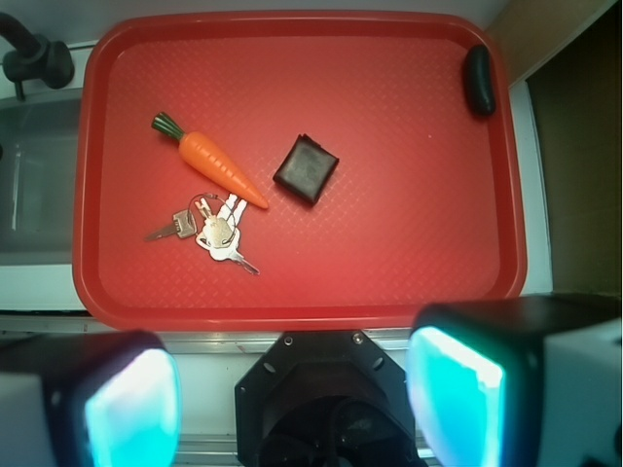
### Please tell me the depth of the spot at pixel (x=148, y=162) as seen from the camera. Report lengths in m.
0.300 metres.

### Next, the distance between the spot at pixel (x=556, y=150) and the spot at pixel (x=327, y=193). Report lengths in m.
0.227 metres.

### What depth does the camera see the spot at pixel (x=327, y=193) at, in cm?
30.0 centimetres.

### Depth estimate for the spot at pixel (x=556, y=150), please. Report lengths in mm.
291 millimetres.

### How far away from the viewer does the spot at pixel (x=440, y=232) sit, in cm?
29.9 centimetres.

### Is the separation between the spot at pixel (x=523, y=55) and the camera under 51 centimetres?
Yes.

